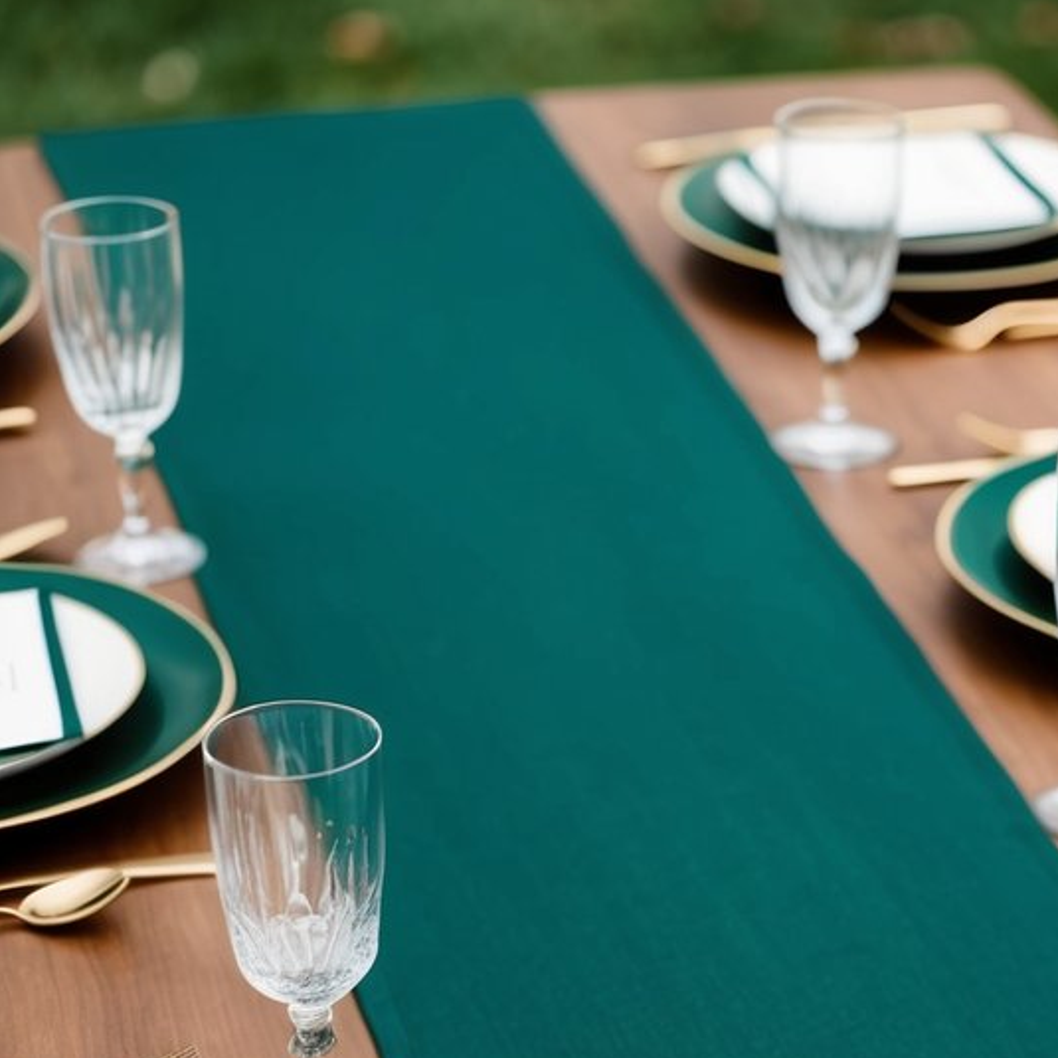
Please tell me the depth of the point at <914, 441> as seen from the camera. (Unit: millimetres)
I'd estimate 2062 mm.
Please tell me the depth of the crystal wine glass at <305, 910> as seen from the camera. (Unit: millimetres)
I'd estimate 1524 mm.
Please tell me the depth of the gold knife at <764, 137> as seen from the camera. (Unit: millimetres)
I'd estimate 2374 mm.
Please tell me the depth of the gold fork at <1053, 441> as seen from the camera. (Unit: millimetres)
I'd estimate 2029 mm.
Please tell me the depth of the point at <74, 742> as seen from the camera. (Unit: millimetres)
I'd estimate 1736 mm.
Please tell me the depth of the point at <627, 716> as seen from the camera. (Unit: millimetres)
I'd estimate 1841 mm.
